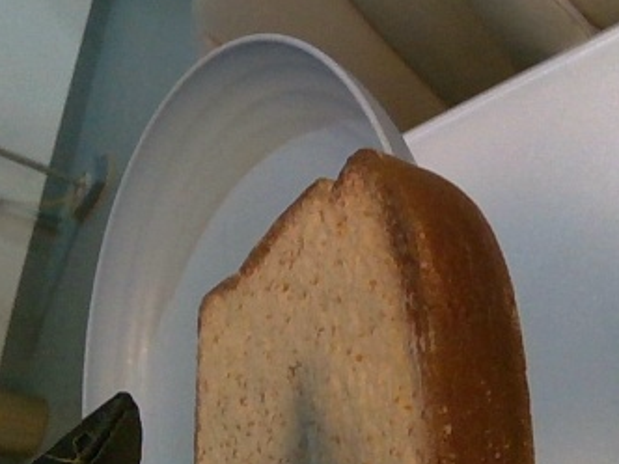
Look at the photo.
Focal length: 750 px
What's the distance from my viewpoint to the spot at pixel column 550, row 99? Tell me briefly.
About 23.0 inches.
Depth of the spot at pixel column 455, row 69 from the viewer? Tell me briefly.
I'd estimate 30.2 inches.
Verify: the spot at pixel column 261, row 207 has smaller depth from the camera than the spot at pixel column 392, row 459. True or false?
False.
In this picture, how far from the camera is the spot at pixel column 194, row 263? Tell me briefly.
Somewhere near 11.1 inches.
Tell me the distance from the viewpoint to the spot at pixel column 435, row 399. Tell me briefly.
It's 3.8 inches away.
